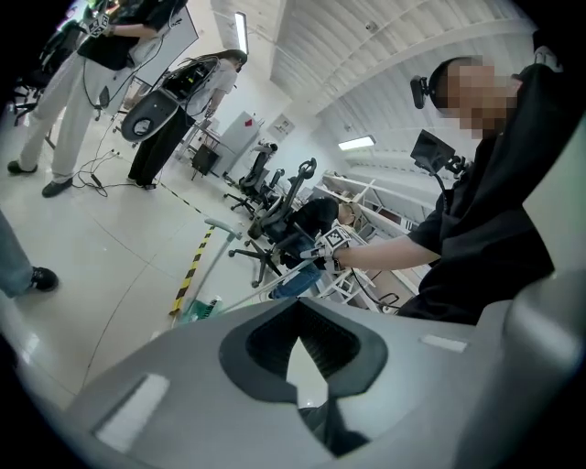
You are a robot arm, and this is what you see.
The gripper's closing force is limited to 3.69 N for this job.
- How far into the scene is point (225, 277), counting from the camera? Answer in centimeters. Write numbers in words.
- one hundred seven centimetres
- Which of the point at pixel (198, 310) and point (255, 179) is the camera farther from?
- point (255, 179)
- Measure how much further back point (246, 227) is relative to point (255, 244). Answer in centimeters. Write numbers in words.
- forty-four centimetres
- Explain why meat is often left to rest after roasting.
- Resting lets the juices settle back into the meat, so less runs out when it is carved.
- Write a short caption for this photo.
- A tilted, wide-angle view of people wearing gear and cables in a bright white workspace.
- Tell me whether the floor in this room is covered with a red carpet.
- No, the floor is smooth, shiny and pale.
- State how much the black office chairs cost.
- The photo can't show what the chairs cost, so I can't tell.
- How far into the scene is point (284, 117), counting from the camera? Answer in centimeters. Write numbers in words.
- two hundred ninety-five centimetres
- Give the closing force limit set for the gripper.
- The gripper's closing force is limited to 3.69 N.
